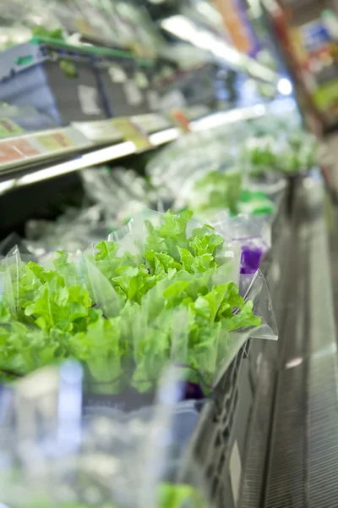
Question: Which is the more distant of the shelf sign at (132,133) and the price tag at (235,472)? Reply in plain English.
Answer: Given the shelf sign at (132,133) and the price tag at (235,472), the farther one from the lens is the shelf sign.

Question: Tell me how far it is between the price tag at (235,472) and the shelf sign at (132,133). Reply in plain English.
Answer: The 3D distance between the price tag at (235,472) and the shelf sign at (132,133) comes to 640 mm.

